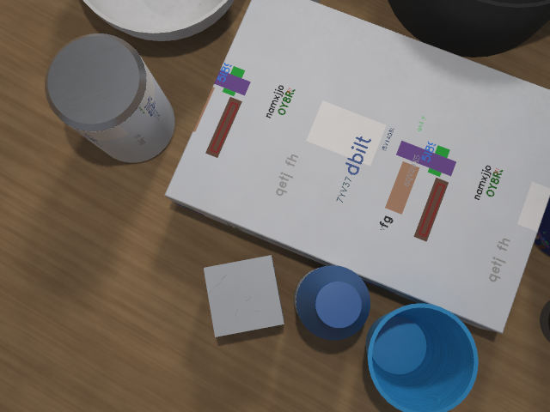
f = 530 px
[request] Depth of the spot at (x=196, y=3) from the viewer? Give it in metres.
[reply] 0.499
[request] Going by depth from the camera, is the can at (x=110, y=97) the nearer one relative to the cup at (x=422, y=358)? Answer yes or no.
[reply] yes
[request] Can you tell me which is farther away, the bottle at (x=333, y=302) or the block at (x=243, y=296)?
[reply] block
[request] Let me know the depth of the spot at (x=325, y=210). Give it in metres.
[reply] 0.421
[request] Compute the depth of the spot at (x=185, y=324) in camera coordinates. Give it in metres.
[reply] 0.461
[request] Report the depth value at the spot at (x=287, y=276). Give it in metres.
[reply] 0.465
[request] Estimate depth: the spot at (x=414, y=151). Give it in metres.
[reply] 0.426
[request] Distance of the spot at (x=49, y=123) from the lens? Give it in metres.
[reply] 0.489
